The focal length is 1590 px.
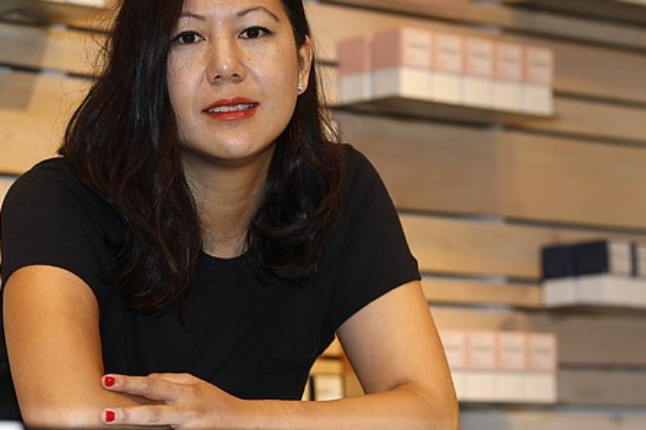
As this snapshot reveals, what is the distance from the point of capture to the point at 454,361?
377 cm

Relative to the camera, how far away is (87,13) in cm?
340

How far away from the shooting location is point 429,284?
4123mm

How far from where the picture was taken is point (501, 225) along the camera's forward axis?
428 cm

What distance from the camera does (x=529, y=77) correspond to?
3995 millimetres

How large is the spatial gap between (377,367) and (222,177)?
13.1 inches

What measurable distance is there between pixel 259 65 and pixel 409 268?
1.17ft

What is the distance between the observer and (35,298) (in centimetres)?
188

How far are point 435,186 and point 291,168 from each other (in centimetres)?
195

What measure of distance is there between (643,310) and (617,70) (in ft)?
2.46

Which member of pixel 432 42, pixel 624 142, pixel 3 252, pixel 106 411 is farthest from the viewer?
pixel 624 142

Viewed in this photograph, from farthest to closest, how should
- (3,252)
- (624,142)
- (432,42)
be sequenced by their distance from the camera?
1. (624,142)
2. (432,42)
3. (3,252)

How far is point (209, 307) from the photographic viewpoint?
212cm

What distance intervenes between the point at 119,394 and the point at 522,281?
2637mm

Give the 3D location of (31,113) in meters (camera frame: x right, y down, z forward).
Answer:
(-0.65, -0.23, 3.54)

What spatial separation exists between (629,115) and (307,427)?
9.91ft

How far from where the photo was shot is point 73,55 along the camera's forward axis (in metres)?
3.60

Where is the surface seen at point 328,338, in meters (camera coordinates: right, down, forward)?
(0.01, 0.17, 2.24)

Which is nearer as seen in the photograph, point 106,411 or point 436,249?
point 106,411

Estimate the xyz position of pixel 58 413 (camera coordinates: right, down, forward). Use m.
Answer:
(-0.29, 0.21, 1.71)

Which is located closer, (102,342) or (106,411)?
(106,411)

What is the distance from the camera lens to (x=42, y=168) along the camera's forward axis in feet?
6.81
